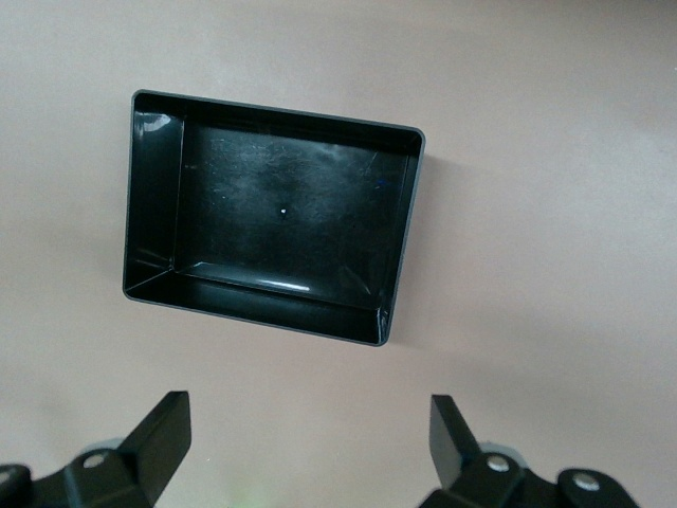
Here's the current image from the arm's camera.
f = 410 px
> At which pixel can you see the box, and how far away, in millimetres?
(153, 191), 502 millimeters
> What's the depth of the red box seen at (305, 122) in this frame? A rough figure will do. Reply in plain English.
I can't answer that: there isn't a red box in the photo.
